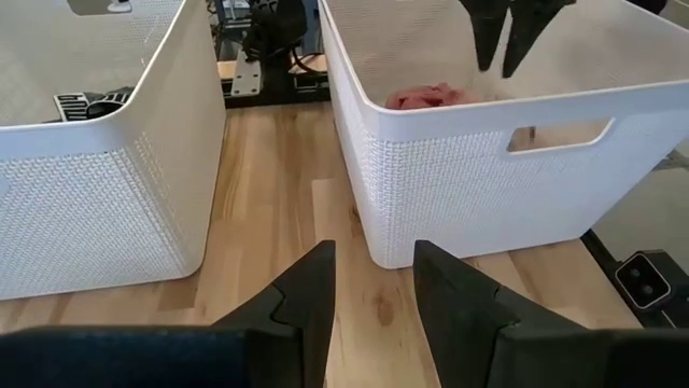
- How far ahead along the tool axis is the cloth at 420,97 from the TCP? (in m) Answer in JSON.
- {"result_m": 0.36}
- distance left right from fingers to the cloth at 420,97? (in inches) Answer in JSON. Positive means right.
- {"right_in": 3}
